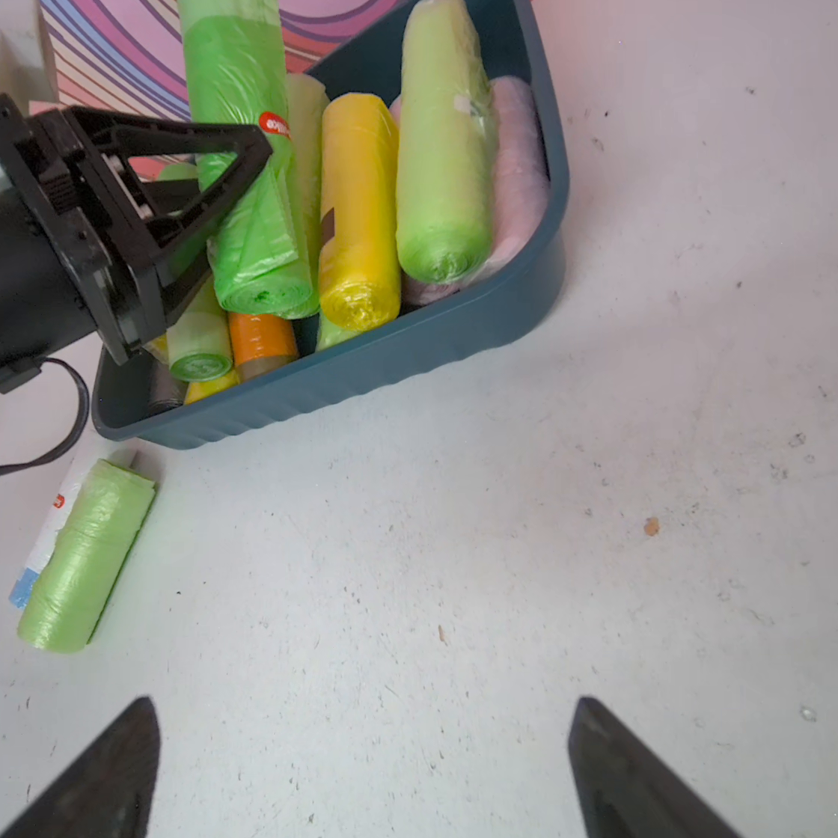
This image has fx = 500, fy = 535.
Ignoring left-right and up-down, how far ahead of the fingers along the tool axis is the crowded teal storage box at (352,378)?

8.7 inches.

